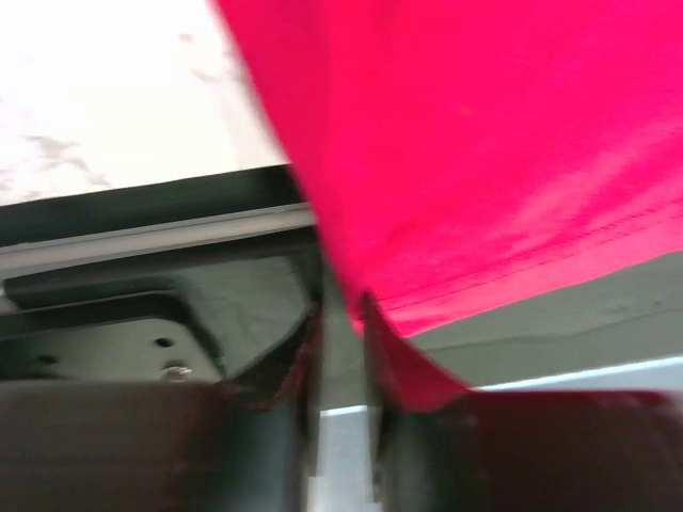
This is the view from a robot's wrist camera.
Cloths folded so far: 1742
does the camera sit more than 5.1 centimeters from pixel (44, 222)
yes
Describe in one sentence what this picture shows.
A close-up from a gripper's camera shows a bright pinkish-red cloth with a stitched hem hanging past the edge of a white surface, with the dark, blurry gripper jaws at the bottom.
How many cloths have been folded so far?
1742 cloths
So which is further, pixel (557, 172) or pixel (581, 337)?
That's pixel (581, 337).
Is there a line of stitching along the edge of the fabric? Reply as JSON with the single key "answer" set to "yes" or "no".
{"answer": "yes"}
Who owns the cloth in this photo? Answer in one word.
Unknown
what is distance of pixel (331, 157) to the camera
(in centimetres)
The depth is 10.2 centimeters.
